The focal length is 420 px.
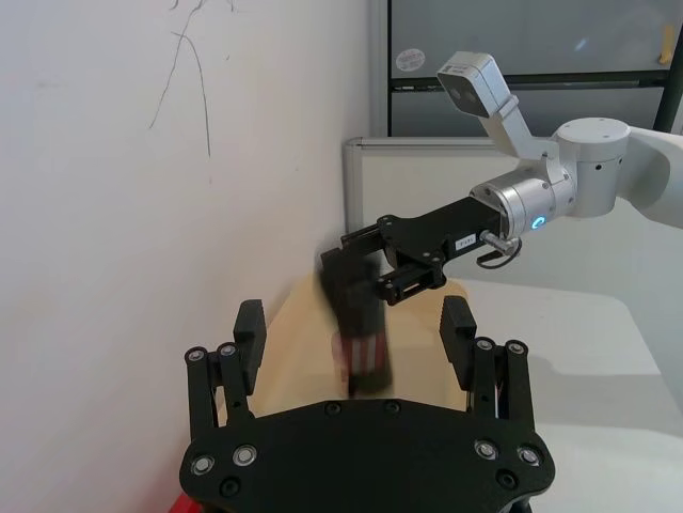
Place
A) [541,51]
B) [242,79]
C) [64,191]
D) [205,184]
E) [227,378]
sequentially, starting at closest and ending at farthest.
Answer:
[227,378]
[64,191]
[205,184]
[242,79]
[541,51]

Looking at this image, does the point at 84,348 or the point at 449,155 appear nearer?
the point at 84,348

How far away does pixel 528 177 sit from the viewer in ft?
1.181

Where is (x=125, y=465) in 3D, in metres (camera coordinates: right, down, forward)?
(-0.177, 0.171, 0.342)

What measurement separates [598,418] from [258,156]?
523 millimetres

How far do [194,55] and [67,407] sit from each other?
0.313 m

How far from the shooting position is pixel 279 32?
54.9 cm

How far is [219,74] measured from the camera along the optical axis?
1.412ft

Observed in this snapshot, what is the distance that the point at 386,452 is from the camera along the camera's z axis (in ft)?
0.349

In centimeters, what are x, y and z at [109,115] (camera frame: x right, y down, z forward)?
(-16.7, -10.2, 30.0)

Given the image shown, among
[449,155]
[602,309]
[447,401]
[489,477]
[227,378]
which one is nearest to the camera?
[489,477]

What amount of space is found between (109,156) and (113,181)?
1.8 cm

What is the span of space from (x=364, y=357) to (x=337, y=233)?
567 millimetres

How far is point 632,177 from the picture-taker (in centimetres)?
37.4

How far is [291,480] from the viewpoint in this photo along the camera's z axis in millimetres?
101

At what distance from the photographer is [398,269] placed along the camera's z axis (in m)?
0.316

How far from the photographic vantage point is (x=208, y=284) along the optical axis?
1.446ft

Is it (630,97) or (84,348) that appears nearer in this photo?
(84,348)

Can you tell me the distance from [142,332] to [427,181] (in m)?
0.644

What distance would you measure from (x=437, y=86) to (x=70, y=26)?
950 millimetres

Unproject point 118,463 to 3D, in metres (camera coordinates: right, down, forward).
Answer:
(-0.179, 0.166, 0.335)

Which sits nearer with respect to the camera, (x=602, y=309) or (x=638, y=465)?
(x=638, y=465)

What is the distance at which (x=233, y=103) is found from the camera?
46.0 cm
